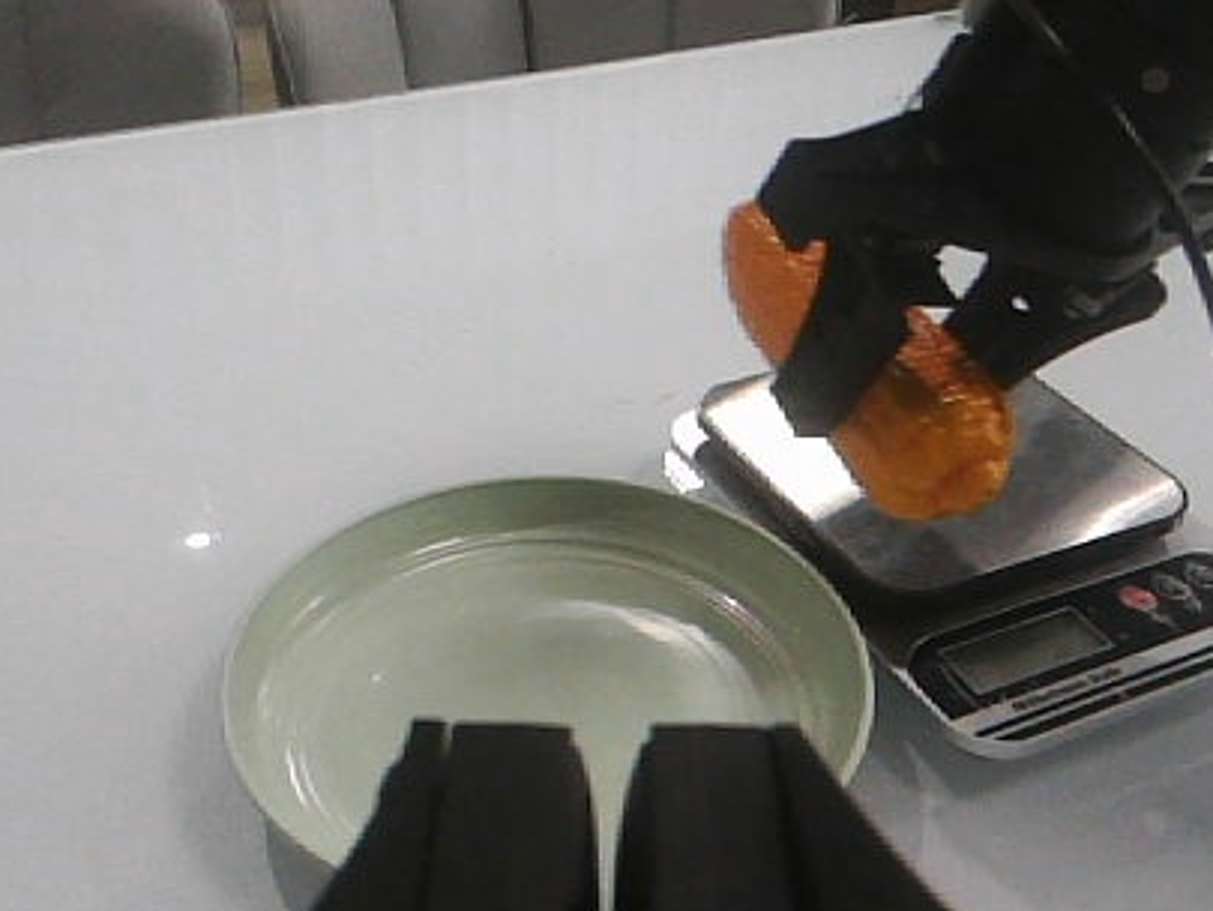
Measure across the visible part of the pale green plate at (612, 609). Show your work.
Physical size ≈ 19.4 cm
Edges: (233, 653), (869, 701)
Size in the image = √((869 - 233)² + (701 - 653)²) = 638 px
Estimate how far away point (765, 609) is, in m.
0.49
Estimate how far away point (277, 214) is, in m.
0.78
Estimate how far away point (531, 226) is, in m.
0.78
